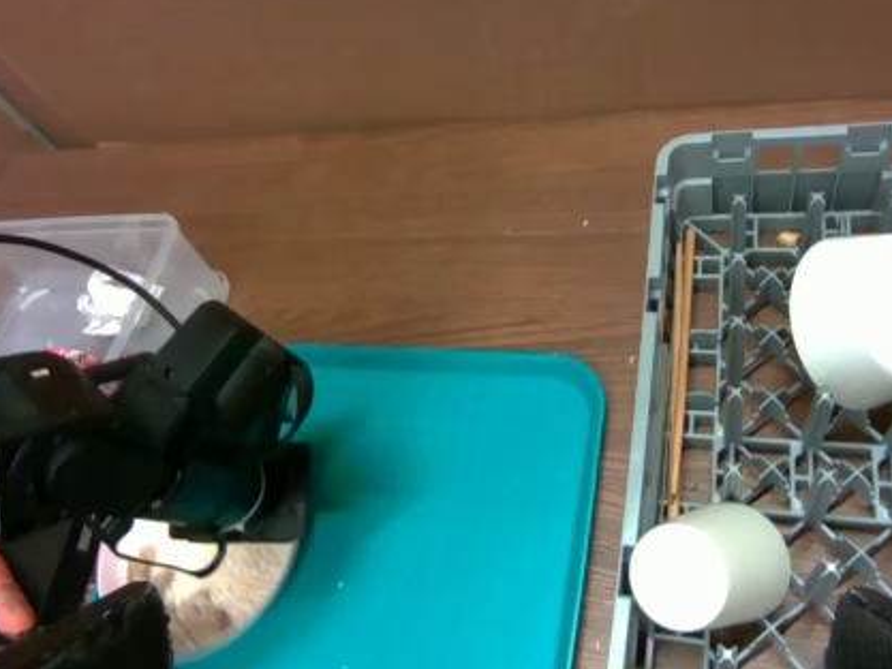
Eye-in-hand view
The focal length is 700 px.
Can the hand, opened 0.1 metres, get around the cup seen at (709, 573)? yep
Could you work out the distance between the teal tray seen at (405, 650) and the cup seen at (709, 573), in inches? 9.7 inches
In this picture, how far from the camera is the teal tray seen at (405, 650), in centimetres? 50.6 centimetres
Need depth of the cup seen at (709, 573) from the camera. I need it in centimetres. 36.8 centimetres
